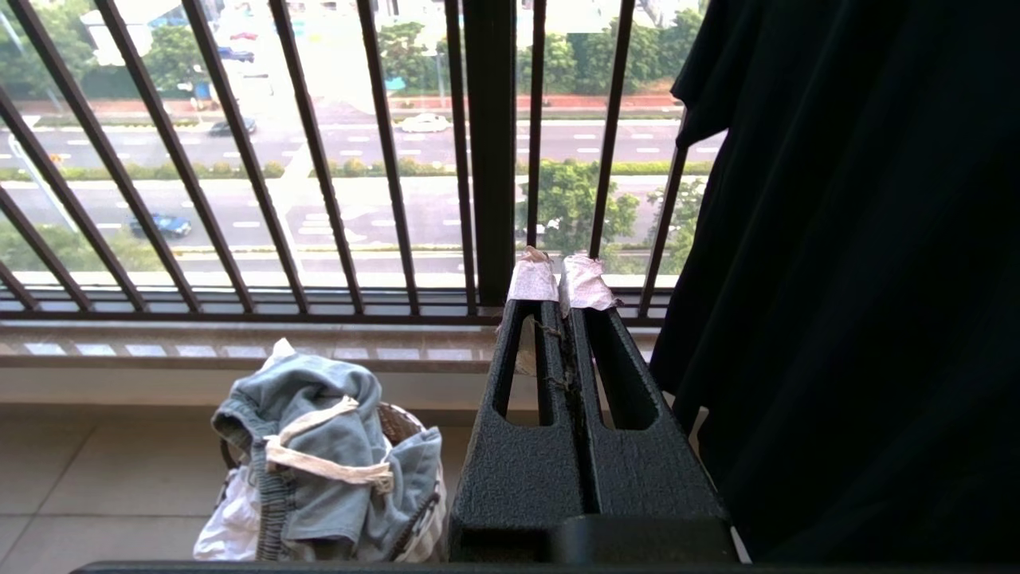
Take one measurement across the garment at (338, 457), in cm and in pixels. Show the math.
True size ≈ 29.4 cm
Edge pixels: (250, 456), (439, 459)
Size in the image = sqrt((439 - 250)^2 + (459 - 456)^2) = 189 px
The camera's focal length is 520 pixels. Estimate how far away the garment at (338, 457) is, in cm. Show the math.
Distance = focal length * true size / size in the image = 520 * 29.4 / 189 = 80.9 cm
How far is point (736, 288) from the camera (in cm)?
49.8
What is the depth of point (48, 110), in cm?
87.5
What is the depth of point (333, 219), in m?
0.998
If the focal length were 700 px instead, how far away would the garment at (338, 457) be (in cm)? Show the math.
Distance = focal length * true size / size in the image = 700 * 29.4 / 189 = 108.9 cm
